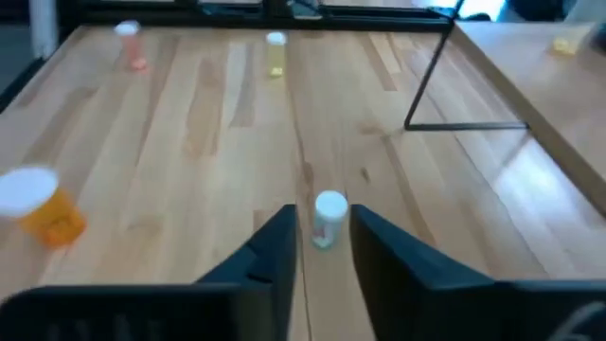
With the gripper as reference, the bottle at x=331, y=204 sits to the right.
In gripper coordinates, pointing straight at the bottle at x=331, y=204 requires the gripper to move down.
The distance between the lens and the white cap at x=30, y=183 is 24.3 centimetres.
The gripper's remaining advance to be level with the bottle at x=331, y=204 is 13.2 centimetres.
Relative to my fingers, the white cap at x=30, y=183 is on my left.
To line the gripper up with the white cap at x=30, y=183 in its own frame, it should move 22.7 centimetres left and 4.0 centimetres down.
